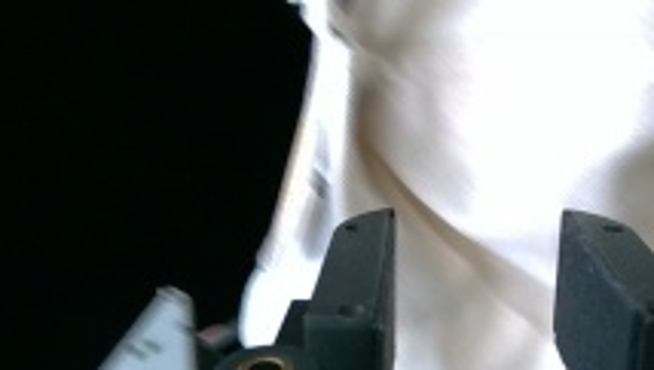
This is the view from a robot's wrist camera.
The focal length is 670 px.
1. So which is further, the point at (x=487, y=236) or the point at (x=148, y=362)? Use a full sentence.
Between the point at (x=487, y=236) and the point at (x=148, y=362), the more distant from the lens is the point at (x=148, y=362).
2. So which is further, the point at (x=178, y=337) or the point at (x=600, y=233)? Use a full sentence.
Between the point at (x=178, y=337) and the point at (x=600, y=233), the more distant from the lens is the point at (x=178, y=337).
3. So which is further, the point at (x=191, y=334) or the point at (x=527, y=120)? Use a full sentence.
Between the point at (x=191, y=334) and the point at (x=527, y=120), the more distant from the lens is the point at (x=191, y=334).
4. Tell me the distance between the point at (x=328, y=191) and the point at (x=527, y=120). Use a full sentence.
The segment joining the point at (x=328, y=191) and the point at (x=527, y=120) has a length of 5.3 centimeters.
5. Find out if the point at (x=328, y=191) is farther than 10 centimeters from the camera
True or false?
true
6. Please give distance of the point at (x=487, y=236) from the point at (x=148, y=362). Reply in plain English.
Straight-line distance, the point at (x=487, y=236) to the point at (x=148, y=362): 18.8 centimeters.
